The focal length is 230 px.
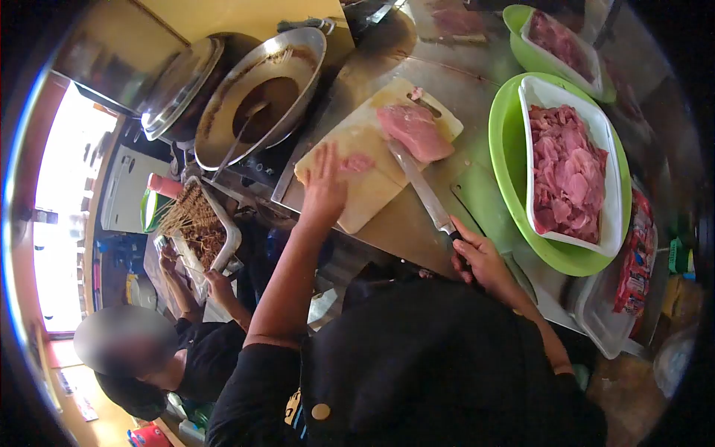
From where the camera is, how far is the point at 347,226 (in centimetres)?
43.3

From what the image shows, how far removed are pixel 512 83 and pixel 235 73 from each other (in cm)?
76.6

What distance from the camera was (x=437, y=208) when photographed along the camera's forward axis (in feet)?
1.212

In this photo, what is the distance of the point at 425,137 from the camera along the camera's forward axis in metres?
0.390

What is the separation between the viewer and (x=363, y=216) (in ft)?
1.400

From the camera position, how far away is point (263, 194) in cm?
66.7

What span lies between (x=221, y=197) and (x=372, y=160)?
0.601m

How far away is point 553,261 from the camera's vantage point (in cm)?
24.5

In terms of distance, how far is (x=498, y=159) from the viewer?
0.272 meters

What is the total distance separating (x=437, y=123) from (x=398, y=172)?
0.134 meters

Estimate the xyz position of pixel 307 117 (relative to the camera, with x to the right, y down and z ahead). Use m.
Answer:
(-0.145, -0.312, 0.555)

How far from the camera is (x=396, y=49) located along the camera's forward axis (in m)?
0.458

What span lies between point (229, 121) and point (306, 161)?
1.257ft

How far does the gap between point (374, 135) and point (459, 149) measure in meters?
0.180

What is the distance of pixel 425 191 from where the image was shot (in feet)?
1.248

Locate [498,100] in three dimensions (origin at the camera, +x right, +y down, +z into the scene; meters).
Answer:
(0.220, -0.212, 0.273)

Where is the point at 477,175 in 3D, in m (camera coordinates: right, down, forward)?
(0.243, -0.120, 0.424)
